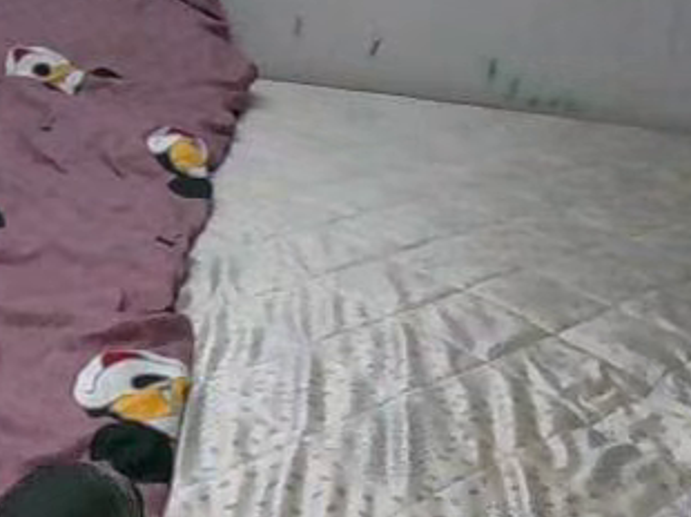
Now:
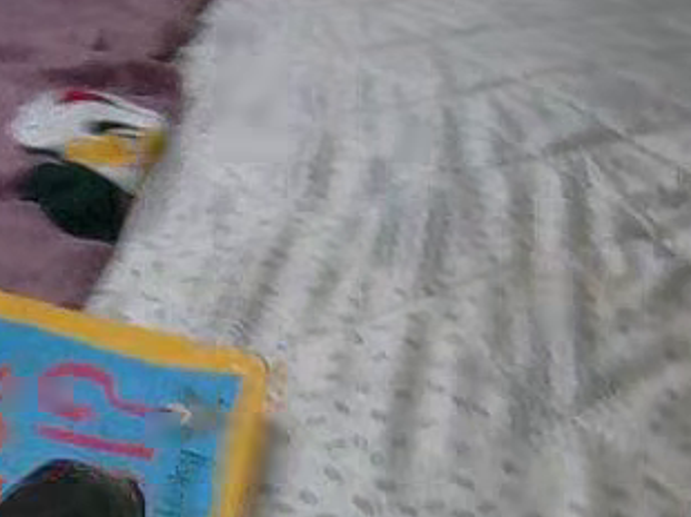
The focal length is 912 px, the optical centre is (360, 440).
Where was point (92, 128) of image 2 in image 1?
[134, 383]
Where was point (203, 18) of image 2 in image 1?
[193, 256]
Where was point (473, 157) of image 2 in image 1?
[434, 368]
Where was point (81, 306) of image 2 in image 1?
out of view
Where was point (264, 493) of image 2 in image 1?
out of view
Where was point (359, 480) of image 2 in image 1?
out of view
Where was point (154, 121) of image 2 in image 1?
[179, 369]
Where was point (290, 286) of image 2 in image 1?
[312, 505]
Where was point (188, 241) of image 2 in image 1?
[223, 472]
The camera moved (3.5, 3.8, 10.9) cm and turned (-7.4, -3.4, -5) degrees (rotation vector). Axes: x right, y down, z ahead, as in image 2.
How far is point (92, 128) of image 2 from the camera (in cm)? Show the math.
In image 1: (134, 383)
Lens distortion: small
Without the rotation = (134, 383) rotated by (7.4, 3.4, 5) degrees = (198, 247)
Parallax in y = 247 − 128 = 119 px
Pixels from centre = 247 − 440 = -193 px
Depth = (focal length × move down − pixels from centre × move ahead) ÷ parallax = (912 × 3.8 − (-193) × 10.9) ÷ 119 = (3465.6 − (-2103.7)) ÷ 119 = 5569.3 ÷ 119 = 46.8 cm
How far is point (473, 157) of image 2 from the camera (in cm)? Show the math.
In image 1: (434, 368)
Lens distortion: small
Without the rotation = (434, 368) rotated by (7.4, 3.4, 5) degrees = (502, 256)
Parallax in y = 256 − 157 = 99 px
Pixels from centre = 256 − 440 = -184 px
Depth = (focal length × move down − pixels from centre × move ahead) ÷ parallax = (912 × 3.8 − (-184) × 10.9) ÷ 99 = (3465.6 − (-2005.6)) ÷ 99 = 5471.2 ÷ 99 = 55.3 cm
